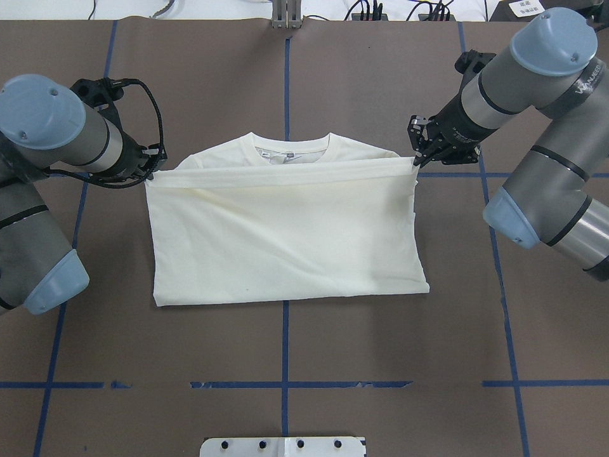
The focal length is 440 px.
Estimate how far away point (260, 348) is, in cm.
78.1
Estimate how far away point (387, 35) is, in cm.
103.0
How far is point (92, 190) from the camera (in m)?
0.886
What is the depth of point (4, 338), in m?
0.778
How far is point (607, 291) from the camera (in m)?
0.822
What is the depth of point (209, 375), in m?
0.760
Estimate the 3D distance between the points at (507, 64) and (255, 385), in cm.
60.8
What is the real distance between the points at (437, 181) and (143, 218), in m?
0.587
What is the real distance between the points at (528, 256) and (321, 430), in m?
0.500
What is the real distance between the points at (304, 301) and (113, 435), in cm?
38.3
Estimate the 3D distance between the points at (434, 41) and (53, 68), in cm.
86.4
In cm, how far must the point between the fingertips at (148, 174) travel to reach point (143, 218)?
11.2
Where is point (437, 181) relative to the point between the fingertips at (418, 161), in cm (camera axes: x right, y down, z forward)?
6.9, 2.4, 11.1
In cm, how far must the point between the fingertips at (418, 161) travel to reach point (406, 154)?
14.0
